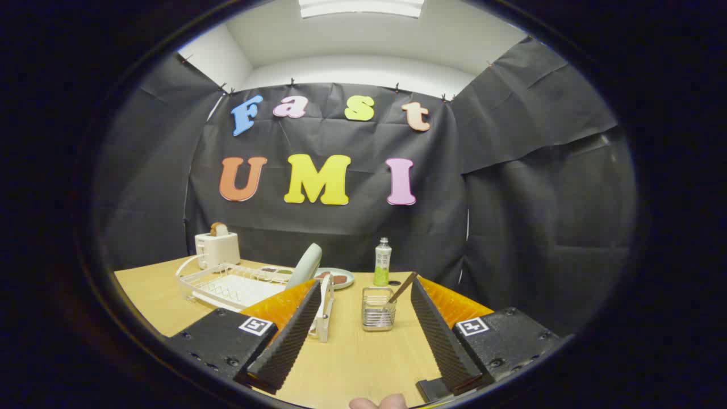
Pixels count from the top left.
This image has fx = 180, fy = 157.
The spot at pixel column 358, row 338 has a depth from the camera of 11.1 inches.
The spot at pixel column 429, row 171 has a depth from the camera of 41.6 inches.
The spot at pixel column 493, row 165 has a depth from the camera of 31.0 inches.
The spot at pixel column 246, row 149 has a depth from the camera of 34.9 inches.
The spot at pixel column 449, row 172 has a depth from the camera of 40.9 inches.
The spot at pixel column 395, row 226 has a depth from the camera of 39.2 inches.
